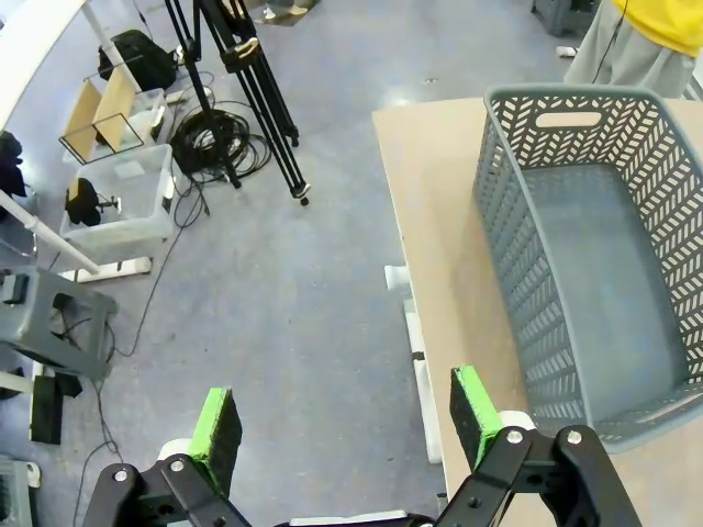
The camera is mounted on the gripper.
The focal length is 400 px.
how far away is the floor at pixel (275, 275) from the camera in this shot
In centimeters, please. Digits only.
137.3
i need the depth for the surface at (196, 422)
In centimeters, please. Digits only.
118.9
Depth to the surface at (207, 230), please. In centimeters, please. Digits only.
148.0
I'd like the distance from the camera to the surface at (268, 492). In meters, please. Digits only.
1.082
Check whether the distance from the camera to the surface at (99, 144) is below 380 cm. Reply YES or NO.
YES.
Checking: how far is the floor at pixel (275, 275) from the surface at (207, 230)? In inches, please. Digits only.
14.1
